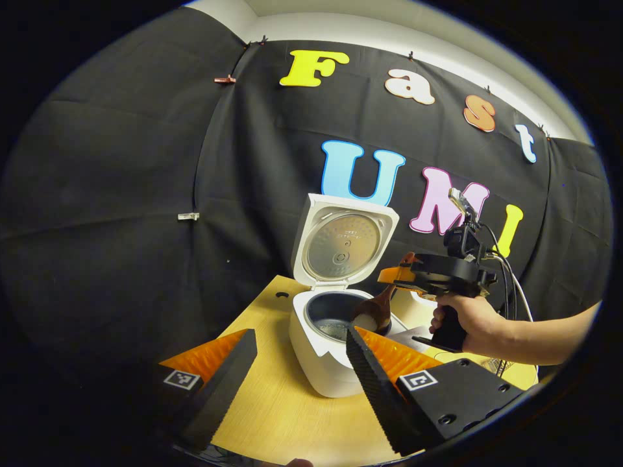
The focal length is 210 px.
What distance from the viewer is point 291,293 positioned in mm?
739

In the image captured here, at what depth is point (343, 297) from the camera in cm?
51.4

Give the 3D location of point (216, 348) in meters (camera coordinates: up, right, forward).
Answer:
(-0.080, -0.057, 0.098)

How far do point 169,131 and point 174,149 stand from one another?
83 mm

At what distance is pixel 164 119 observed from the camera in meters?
0.488

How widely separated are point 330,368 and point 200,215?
81.3 cm

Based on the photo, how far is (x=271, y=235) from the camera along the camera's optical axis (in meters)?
0.851

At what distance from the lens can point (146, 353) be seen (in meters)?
0.536

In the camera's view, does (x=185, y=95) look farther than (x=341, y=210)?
Yes

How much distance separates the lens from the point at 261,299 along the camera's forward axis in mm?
657

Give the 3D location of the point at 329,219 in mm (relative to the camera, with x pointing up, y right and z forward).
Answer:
(33, 38, 424)

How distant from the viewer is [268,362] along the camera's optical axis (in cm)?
38.4

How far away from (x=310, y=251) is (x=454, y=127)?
873mm

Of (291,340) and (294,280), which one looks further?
(294,280)

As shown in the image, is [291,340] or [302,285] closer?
[291,340]

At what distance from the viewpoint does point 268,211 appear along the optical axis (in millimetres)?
828

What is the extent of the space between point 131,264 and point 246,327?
48.3 cm

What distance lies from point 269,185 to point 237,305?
697 millimetres

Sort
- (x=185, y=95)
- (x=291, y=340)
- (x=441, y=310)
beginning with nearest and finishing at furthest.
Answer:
(x=441, y=310) < (x=291, y=340) < (x=185, y=95)

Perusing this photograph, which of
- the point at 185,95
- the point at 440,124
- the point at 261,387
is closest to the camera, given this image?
the point at 261,387

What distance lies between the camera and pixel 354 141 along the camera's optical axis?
2.378 feet

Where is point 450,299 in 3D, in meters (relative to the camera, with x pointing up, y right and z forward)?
(-0.103, 0.196, 0.229)

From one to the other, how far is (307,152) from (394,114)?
415 millimetres
